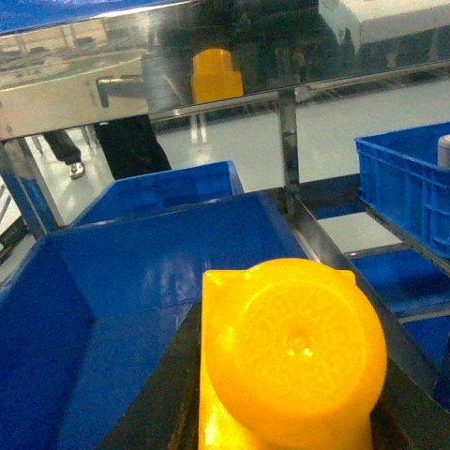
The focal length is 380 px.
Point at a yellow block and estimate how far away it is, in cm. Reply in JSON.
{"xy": [293, 349], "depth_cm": 6.1}
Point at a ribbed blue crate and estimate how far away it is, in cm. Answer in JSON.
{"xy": [150, 192], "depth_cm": 98.0}
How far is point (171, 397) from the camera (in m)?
0.07
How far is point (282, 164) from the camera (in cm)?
94.2
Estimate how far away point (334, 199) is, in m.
1.01
